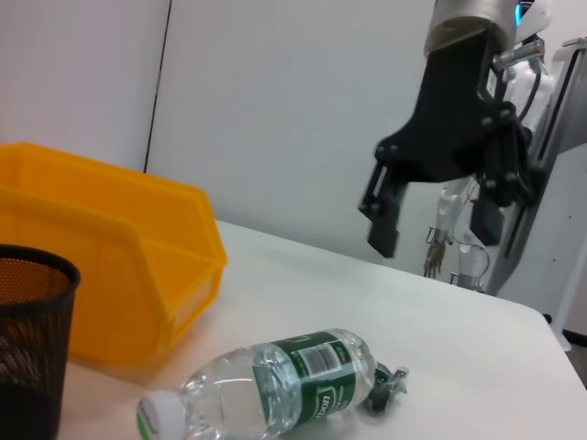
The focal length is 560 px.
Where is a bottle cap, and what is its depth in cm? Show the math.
Pixel: (161, 417)
Edges: (138, 415), (186, 415)
Apparent span = 186 - 138 = 48 px
True span: about 2.9 cm
Depth = focal length * true span / apparent span = 560 * 2.9 / 48 = 33.8 cm
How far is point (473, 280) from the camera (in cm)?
192.9
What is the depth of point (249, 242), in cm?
78.9
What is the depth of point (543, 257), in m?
1.975
